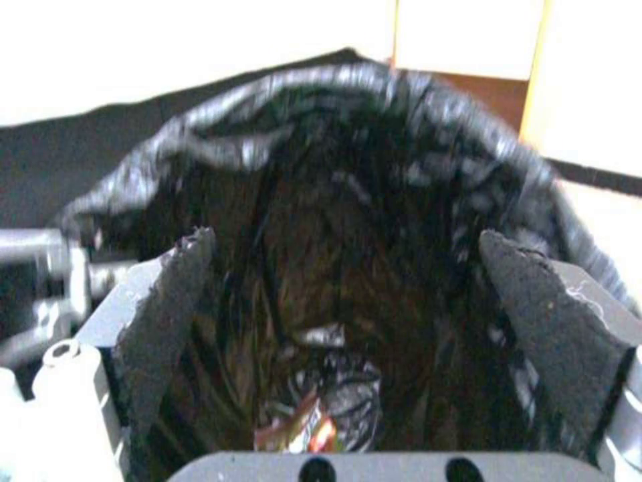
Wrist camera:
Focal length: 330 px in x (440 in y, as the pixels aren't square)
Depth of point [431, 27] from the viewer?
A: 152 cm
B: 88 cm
B
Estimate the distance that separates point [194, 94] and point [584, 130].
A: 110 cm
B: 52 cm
A
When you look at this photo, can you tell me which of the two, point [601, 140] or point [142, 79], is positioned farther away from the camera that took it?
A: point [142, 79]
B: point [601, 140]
B
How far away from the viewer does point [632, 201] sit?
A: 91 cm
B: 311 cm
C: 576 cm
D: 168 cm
A
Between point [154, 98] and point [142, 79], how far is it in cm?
3 cm
